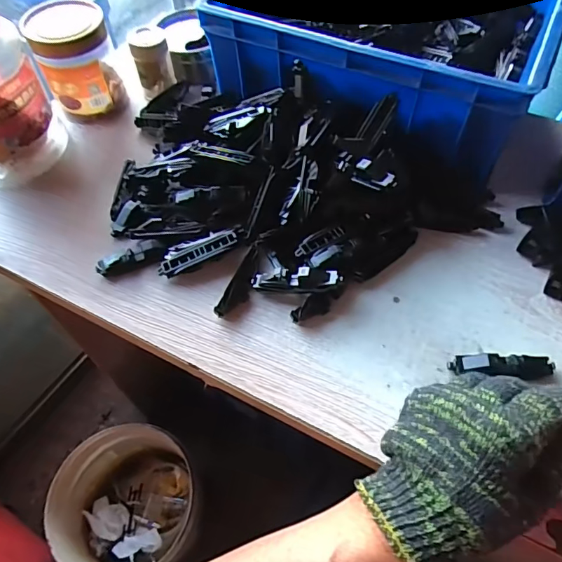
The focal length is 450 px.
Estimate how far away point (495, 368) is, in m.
0.359
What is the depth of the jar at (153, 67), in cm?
55.7
